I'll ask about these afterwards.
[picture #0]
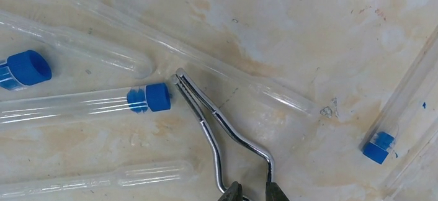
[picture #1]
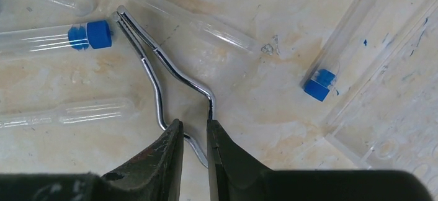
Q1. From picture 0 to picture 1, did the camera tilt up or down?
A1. down

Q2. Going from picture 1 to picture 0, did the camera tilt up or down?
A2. up

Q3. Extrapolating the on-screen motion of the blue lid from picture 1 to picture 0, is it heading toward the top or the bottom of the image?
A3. the bottom

